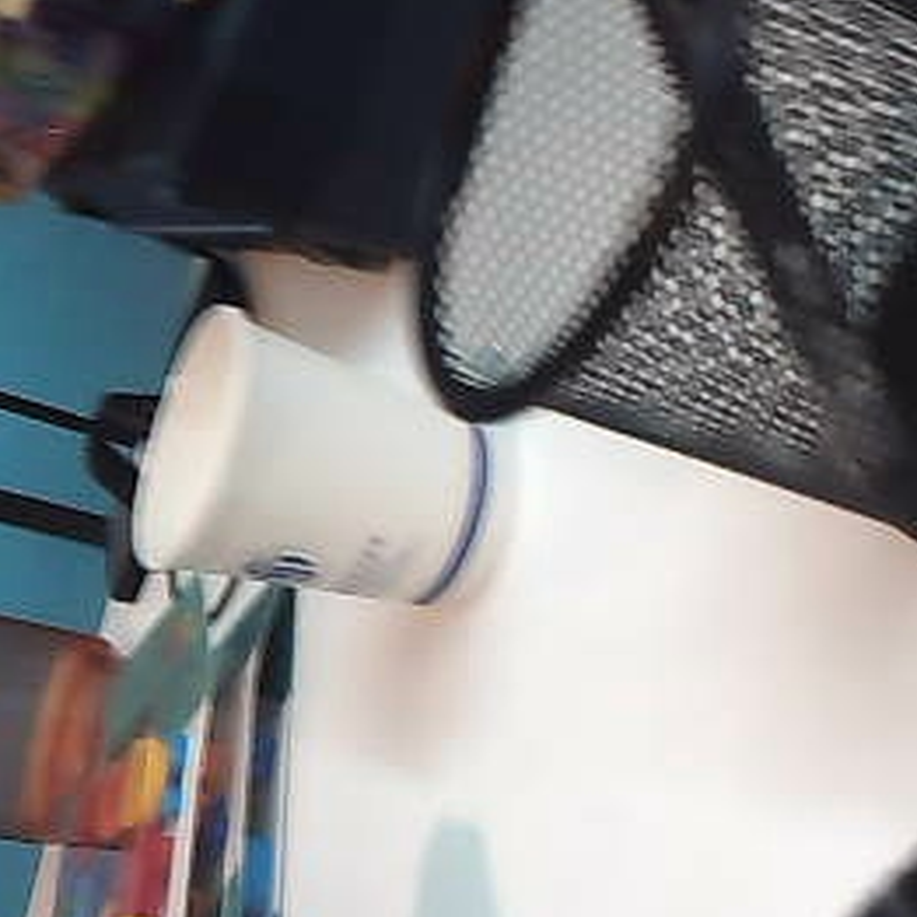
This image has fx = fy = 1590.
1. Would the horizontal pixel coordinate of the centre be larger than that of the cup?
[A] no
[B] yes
[B]
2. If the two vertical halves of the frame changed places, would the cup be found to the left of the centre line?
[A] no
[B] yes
[A]
